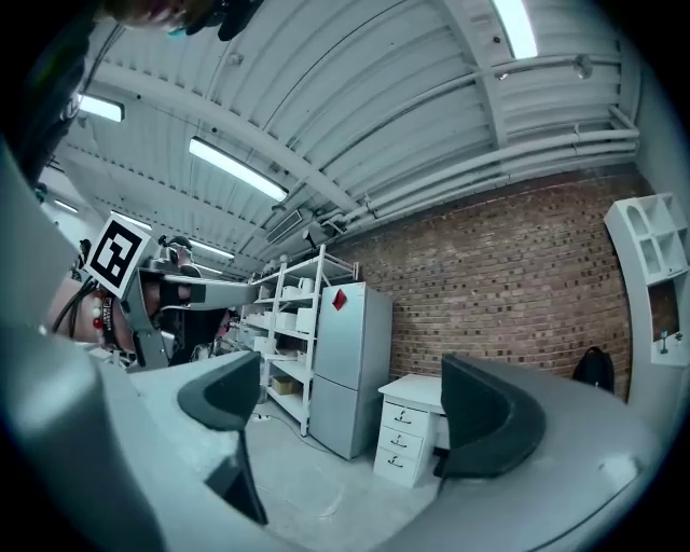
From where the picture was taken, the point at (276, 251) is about 3.76 m away.
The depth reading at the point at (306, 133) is 1.32 m.
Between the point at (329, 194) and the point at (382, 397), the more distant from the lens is the point at (329, 194).
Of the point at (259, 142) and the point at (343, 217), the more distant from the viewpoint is the point at (343, 217).
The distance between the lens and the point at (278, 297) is 2.18 m.
